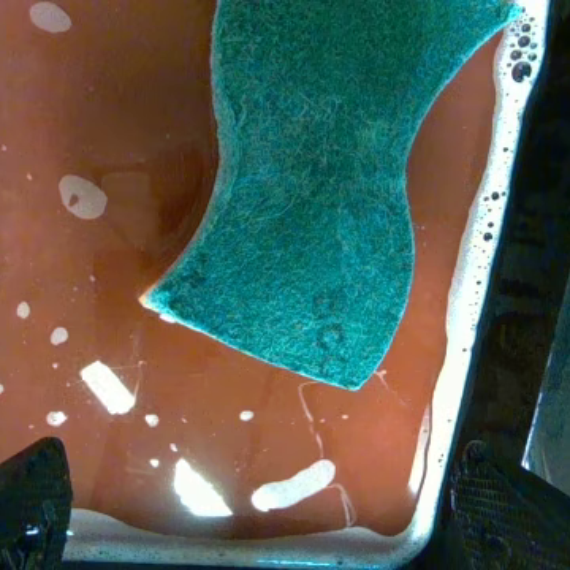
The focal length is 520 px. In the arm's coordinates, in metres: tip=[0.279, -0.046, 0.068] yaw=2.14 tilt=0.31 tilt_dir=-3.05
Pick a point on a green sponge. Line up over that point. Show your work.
Green sponge: pixel (285, 72)
Where the gripper would land: (228, 353)
Offset right in the picture ≈ 0.012 m
Offset up in the picture ≈ 0.080 m
Picture right, in the arm's axes = (cos(yaw), sin(yaw)) = (cos(2.14), sin(2.14)) = (-0.539, 0.842)
Picture up, in the arm's axes = (-sin(yaw), cos(yaw)) = (-0.842, -0.539)
Move = offset right × picture right + offset up × picture up = 0.012 × (-0.539, 0.842) + 0.080 × (-0.842, -0.539) = (-0.074, -0.033) m
Goal = tip + move = (0.279, -0.046) + (-0.074, -0.033) = (0.205, -0.079) m
Distance to move = √((-0.074)² + (-0.033)²) = 0.081 m
Lined up before the move (within 0.02 m)? 0.081 ≥ 0.02, so no
